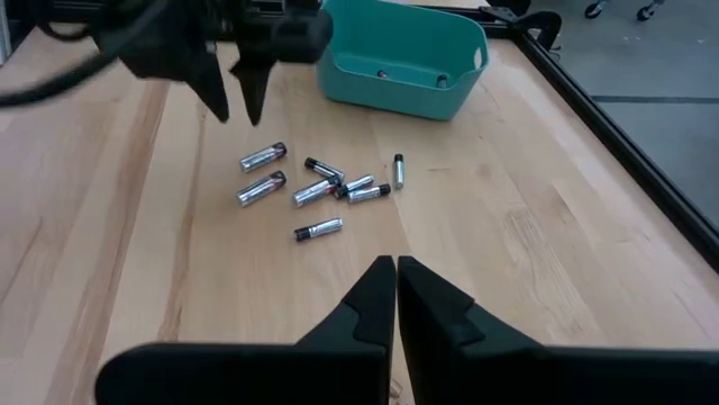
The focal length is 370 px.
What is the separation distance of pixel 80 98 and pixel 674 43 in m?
4.278

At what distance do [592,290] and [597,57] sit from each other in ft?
10.367

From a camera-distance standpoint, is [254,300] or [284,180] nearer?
[254,300]

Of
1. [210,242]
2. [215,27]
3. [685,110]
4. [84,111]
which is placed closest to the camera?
[215,27]

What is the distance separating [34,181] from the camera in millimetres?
324

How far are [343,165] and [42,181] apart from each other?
0.276m

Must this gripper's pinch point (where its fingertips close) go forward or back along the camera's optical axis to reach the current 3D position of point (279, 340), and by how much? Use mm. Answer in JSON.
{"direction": "forward", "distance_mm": 153}

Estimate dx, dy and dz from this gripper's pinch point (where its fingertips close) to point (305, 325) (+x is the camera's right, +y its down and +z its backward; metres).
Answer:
(-0.053, 0.071, -0.162)

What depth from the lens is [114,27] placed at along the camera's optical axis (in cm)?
25.8

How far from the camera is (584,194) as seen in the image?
40.3 centimetres

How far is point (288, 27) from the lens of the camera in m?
0.255

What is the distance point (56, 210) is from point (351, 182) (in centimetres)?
25.7

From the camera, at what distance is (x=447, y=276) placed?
31.4 centimetres

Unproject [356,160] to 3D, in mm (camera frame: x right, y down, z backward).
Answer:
(-6, -49, -392)

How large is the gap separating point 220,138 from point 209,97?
7.5cm

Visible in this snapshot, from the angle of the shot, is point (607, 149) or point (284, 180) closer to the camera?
point (284, 180)

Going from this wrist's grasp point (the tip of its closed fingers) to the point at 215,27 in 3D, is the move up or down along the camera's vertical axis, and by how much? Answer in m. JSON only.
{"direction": "up", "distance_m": 0.140}

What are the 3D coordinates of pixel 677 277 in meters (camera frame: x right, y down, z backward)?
(0.302, 0.069, -0.344)

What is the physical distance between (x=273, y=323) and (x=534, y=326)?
206 millimetres

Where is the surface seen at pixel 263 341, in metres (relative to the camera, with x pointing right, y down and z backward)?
(-0.071, 0.097, -0.260)

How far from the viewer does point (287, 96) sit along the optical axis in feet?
1.485

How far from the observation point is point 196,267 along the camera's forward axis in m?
0.290

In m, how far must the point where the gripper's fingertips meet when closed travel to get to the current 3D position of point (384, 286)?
0.029

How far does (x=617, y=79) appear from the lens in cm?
258.5

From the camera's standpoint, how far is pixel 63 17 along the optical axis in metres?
0.497

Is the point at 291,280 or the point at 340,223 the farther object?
the point at 340,223

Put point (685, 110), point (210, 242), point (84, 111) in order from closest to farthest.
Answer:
point (210, 242), point (84, 111), point (685, 110)
